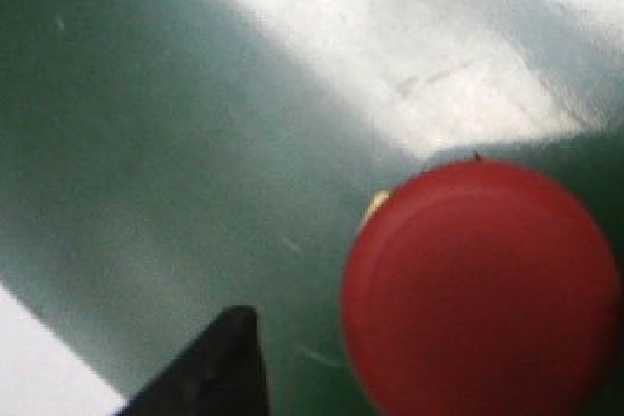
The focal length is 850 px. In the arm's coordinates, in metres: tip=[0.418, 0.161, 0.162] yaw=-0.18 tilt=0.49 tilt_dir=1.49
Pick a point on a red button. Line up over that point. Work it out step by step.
Red button: pixel (480, 303)
Where the gripper would land: (455, 358)
Error right in the image ≈ 0.004 m
Error up in the image ≈ 0.008 m
Image right, in the arm's axes = (cos(yaw), sin(yaw)) = (cos(-0.18), sin(-0.18)) = (0.984, -0.179)
Image up, in the arm's axes = (-sin(yaw), cos(yaw)) = (0.179, 0.984)
Move = error right × image right + error up × image up = 0.004 × (0.984, -0.179) + 0.008 × (0.179, 0.984) = (0.005, 0.007) m
New position = tip + move = (0.418, 0.161) + (0.005, 0.007) = (0.423, 0.168) m
Distance to move = √(0.005² + 0.007²) = 0.009 m
Lined up before moving (within 0.02 m)? 0.009 < 0.02, so yes
